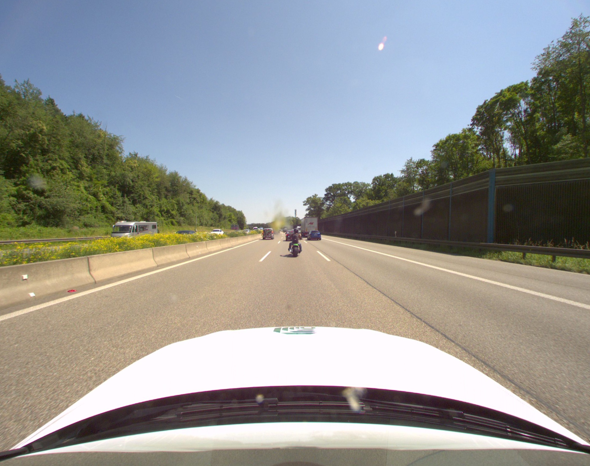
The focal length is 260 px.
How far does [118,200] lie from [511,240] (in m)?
60.5

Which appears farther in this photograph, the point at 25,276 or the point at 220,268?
the point at 220,268

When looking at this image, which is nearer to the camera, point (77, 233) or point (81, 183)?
point (77, 233)

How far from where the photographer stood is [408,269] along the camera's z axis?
981 centimetres

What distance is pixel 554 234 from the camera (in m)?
13.2

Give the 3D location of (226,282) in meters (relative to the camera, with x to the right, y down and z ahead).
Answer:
(-2.06, 1.45, 7.67)

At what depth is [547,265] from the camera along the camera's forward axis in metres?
10.1

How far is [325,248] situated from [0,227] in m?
35.1

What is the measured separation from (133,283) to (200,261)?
5267 mm

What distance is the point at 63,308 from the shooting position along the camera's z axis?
5.16 meters

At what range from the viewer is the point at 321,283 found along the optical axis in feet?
23.6

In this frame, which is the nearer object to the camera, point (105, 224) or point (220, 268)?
point (220, 268)

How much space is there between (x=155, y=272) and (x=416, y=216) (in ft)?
72.9

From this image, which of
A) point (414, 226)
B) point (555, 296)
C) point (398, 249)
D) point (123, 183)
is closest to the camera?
point (555, 296)

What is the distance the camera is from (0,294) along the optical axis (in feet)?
17.0

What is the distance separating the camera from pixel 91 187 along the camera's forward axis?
47498 mm

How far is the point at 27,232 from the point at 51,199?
7.70 m

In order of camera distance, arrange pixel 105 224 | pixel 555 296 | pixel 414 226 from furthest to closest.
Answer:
1. pixel 105 224
2. pixel 414 226
3. pixel 555 296

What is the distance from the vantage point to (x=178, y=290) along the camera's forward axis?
263 inches

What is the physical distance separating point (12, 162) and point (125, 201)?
1719 centimetres

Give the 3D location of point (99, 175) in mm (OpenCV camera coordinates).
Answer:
(-40682, -11743, 52830)

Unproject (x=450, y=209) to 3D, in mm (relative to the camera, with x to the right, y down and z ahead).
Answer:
(11436, -1735, 19045)

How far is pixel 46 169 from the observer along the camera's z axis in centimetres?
4216
